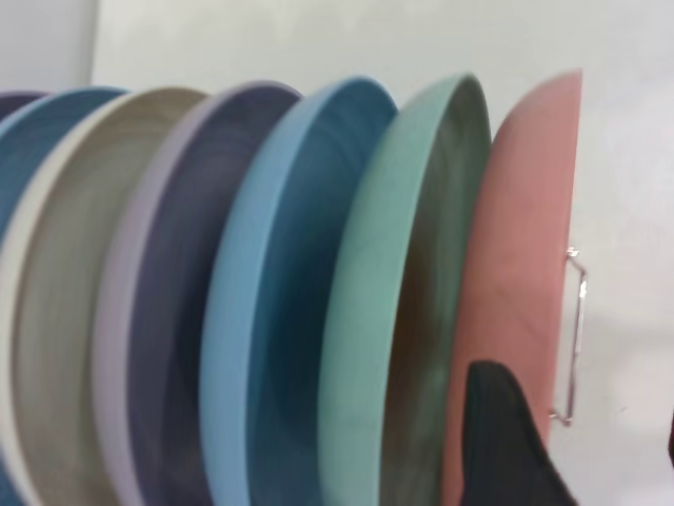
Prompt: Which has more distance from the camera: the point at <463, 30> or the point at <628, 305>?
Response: The point at <463, 30>.

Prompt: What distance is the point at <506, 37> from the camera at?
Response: Roughly 0.312 m.

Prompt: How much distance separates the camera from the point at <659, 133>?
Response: Roughly 0.264 m.

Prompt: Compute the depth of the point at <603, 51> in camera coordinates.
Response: Roughly 0.288 m.

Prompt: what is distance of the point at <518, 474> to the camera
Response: Roughly 0.088 m.

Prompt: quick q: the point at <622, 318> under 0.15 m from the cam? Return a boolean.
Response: False

